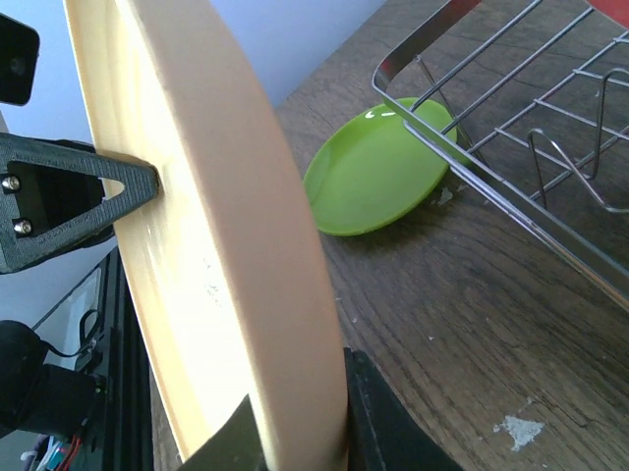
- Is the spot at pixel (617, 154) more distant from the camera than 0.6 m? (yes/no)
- No
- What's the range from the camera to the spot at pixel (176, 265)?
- Approximately 0.160 m
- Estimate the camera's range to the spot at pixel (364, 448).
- Approximately 0.055 m
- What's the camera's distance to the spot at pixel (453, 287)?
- Approximately 0.248 m
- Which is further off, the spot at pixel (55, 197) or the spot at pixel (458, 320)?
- The spot at pixel (458, 320)
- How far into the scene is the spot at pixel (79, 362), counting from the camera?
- Approximately 0.472 m
